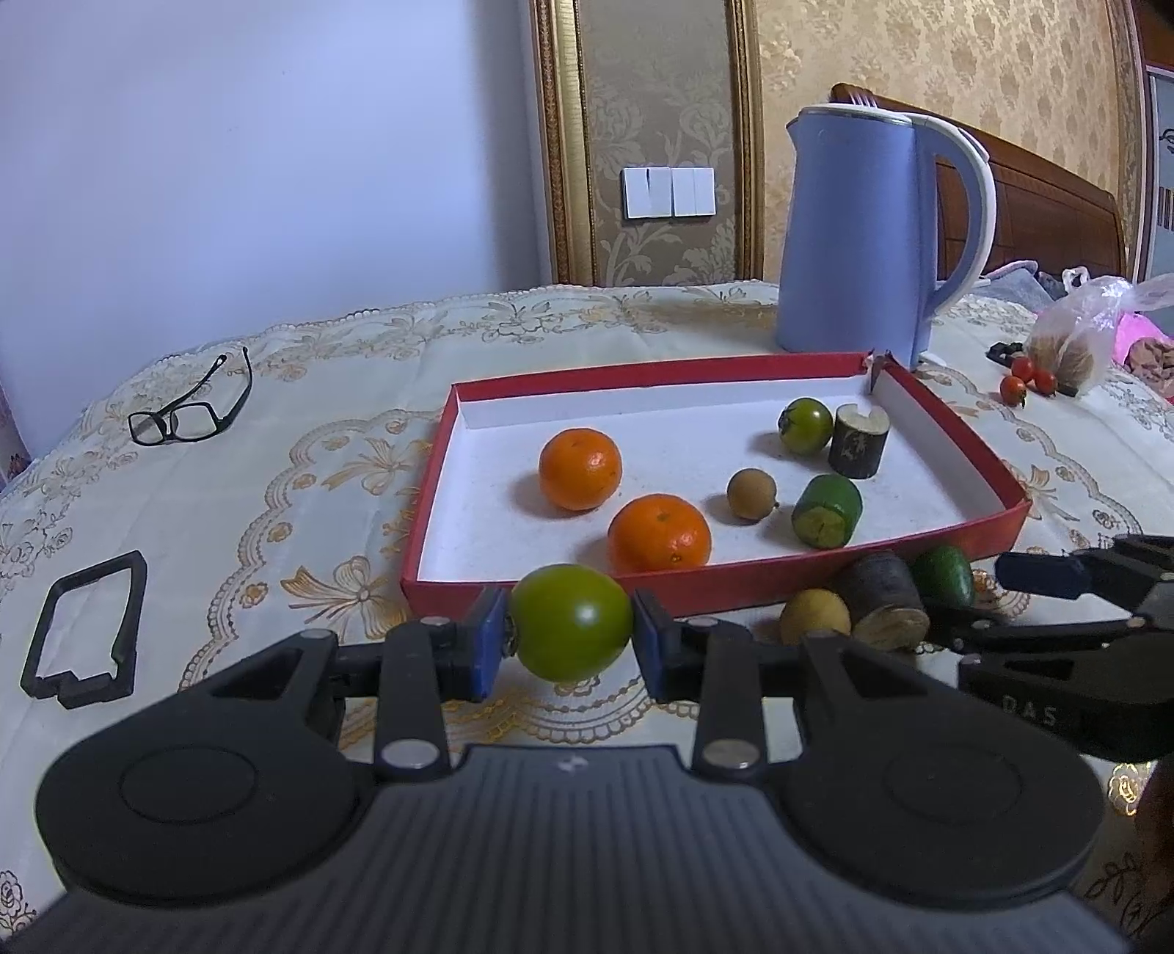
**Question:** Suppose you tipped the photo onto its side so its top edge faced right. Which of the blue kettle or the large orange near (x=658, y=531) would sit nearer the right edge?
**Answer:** the blue kettle

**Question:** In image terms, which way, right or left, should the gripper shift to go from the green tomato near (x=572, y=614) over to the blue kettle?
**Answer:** right

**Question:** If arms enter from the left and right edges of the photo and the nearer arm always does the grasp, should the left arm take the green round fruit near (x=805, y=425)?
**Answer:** no

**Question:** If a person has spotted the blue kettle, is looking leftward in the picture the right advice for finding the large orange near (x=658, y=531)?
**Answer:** yes

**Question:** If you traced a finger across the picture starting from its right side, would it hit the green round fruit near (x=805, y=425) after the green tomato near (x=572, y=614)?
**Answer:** no

